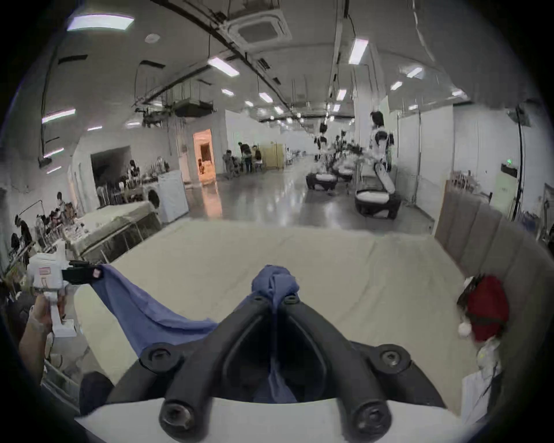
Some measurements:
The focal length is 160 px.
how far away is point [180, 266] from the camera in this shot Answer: 0.70 m
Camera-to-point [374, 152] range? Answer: 1.85 m
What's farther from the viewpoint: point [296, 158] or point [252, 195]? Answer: point [296, 158]
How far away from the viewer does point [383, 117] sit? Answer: 1.71 m
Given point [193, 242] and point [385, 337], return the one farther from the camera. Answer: point [193, 242]
